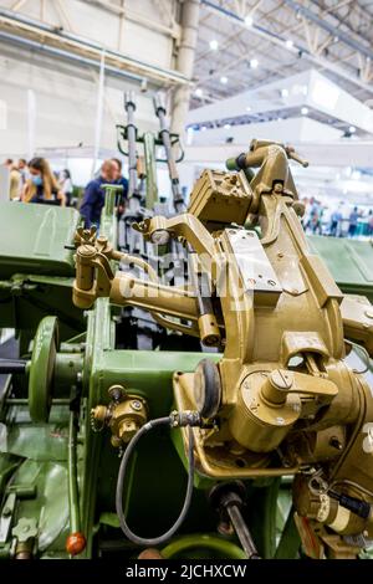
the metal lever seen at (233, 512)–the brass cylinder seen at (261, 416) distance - 329 mm
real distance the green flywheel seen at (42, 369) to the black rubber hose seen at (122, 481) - 263 mm
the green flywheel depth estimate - 956 mm
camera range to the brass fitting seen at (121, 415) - 951 mm
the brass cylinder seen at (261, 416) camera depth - 734 mm
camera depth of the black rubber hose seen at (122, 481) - 836 mm
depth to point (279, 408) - 738 mm
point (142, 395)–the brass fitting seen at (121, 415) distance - 68 mm
